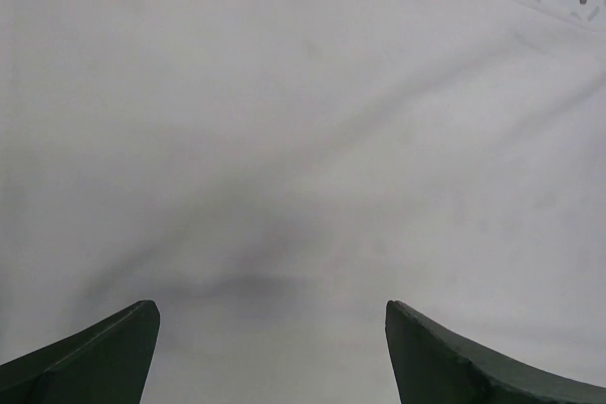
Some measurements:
[request] Given the gripper's current pointing direction, how far ahead of the fingertips is the white t-shirt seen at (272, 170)? Roughly is fine.
[reply] 7 centimeters.
